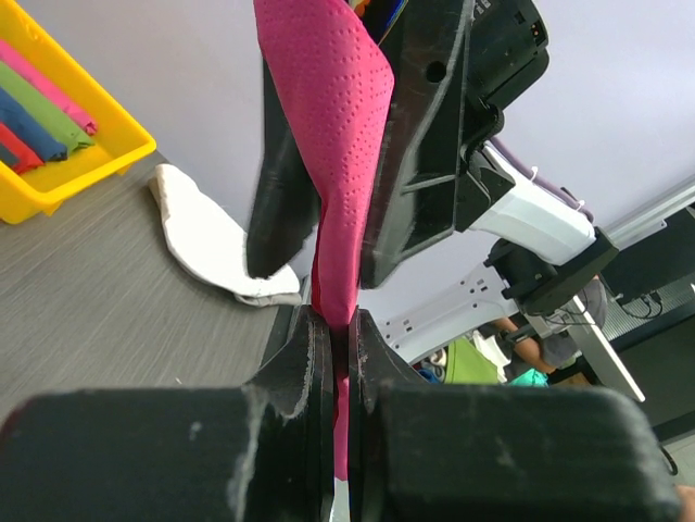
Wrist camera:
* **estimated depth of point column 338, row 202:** 10 cm.
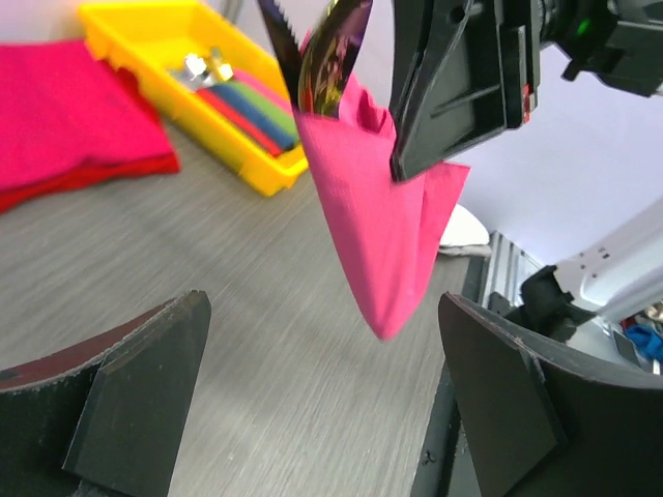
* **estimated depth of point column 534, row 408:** 8 cm.
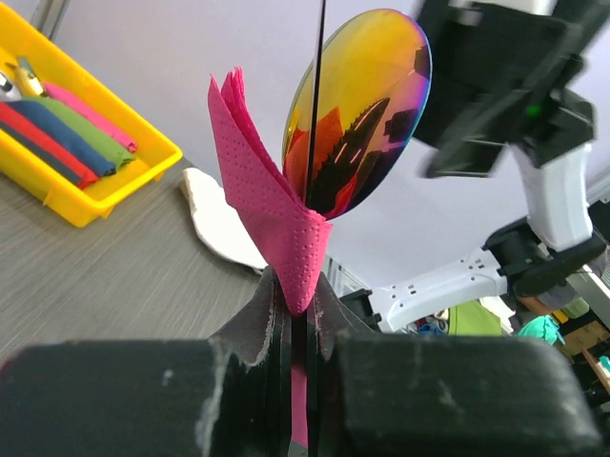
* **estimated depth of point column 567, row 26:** 23 cm.
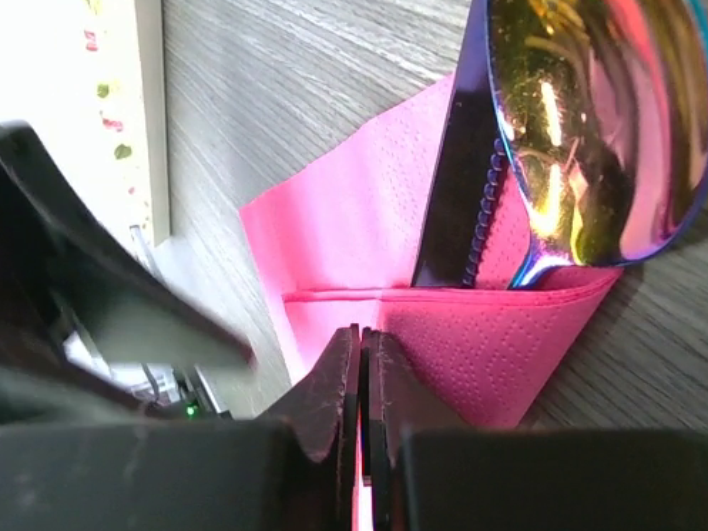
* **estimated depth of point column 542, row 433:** 3 cm.
